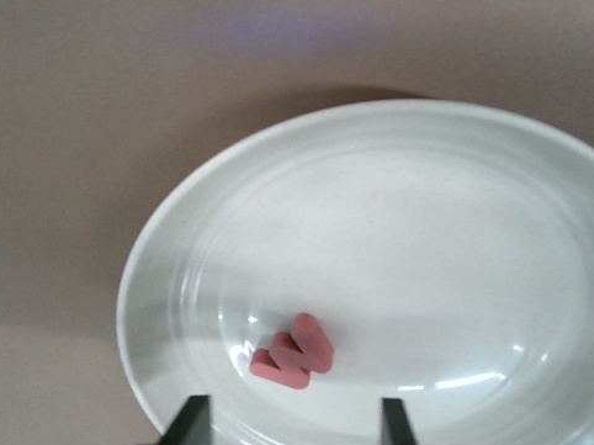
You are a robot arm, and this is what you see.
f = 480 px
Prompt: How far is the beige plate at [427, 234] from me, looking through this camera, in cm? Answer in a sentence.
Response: Along the camera's viewing axis, the beige plate at [427, 234] is 16.3 cm out.

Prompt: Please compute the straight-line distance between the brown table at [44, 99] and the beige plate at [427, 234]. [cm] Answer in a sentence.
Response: Taking depth into account, the brown table at [44, 99] and the beige plate at [427, 234] are 13.3 cm apart.

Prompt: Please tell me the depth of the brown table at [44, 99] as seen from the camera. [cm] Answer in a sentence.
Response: From the lens, the brown table at [44, 99] is about 15.9 cm away.

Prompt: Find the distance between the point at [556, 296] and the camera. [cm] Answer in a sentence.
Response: The z-distance from the camera to the point at [556, 296] is 16.8 cm.

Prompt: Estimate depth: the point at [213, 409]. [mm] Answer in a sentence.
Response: The point at [213, 409] is at a depth of 206 mm.

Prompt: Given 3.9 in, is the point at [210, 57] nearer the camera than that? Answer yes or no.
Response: no

